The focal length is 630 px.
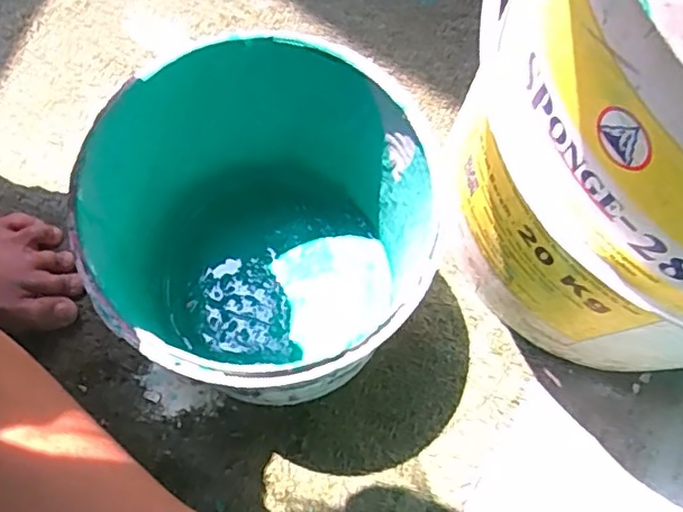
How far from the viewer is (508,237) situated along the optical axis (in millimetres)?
377

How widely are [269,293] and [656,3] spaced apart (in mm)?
337

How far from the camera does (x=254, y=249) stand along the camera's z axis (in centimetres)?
47.7

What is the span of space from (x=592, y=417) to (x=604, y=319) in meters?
0.150

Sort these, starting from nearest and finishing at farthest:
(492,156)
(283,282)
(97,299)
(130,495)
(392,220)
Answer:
(130,495)
(97,299)
(492,156)
(392,220)
(283,282)

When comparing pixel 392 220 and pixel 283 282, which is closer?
pixel 392 220

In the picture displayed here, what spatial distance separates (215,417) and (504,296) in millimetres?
223

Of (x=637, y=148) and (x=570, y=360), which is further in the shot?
(x=570, y=360)

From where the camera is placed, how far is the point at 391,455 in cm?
45.0

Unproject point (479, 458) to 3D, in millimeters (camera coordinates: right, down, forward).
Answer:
(98, 145, 457)

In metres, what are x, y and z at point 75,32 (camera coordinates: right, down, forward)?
(-0.234, -0.197, 0.539)

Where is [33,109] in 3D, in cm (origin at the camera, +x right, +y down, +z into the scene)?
(-26.4, -12.6, 52.2)

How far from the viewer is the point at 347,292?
487mm

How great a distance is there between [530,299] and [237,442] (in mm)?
226

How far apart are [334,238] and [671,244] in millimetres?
263

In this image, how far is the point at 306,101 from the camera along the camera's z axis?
0.373 m

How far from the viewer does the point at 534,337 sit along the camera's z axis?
18.28 inches

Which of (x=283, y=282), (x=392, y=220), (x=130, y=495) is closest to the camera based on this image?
(x=130, y=495)

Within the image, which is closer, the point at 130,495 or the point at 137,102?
the point at 130,495

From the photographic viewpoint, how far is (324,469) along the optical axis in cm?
44.5

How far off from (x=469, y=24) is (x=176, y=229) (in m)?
0.309

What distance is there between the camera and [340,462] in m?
0.446

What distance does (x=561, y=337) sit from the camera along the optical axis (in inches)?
16.93
